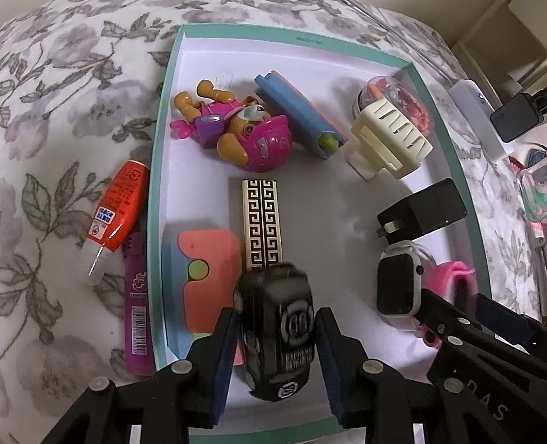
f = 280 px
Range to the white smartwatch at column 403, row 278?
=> Approximately 5.8 in
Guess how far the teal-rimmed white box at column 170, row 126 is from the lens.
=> Approximately 6.6 in
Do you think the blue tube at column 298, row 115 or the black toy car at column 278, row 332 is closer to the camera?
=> The black toy car
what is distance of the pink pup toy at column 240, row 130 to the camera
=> Approximately 6.0 in
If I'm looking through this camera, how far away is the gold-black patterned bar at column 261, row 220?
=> Approximately 6.0 in
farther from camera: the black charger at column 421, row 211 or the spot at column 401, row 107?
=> The spot at column 401, row 107
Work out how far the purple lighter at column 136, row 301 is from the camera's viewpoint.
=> Approximately 5.2 in
